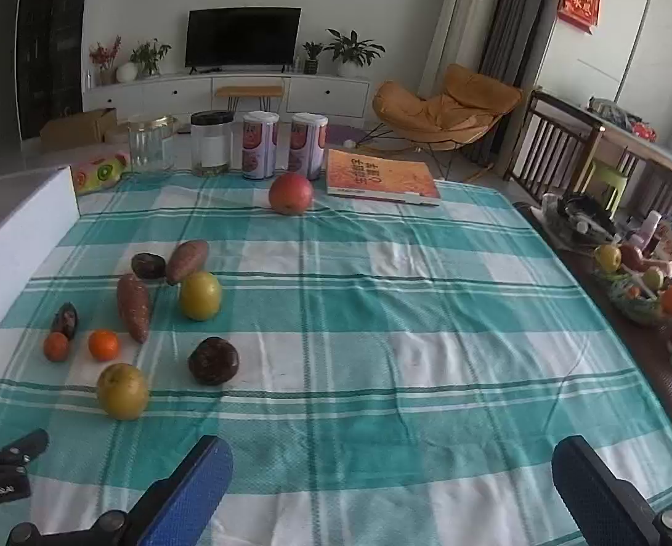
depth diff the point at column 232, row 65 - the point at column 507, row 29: 0.56 m
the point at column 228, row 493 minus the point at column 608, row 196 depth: -1.56 m
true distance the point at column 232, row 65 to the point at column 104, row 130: 1.10 m
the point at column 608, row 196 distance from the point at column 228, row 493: 2.38 m
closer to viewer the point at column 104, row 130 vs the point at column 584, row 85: The point at column 584, row 85
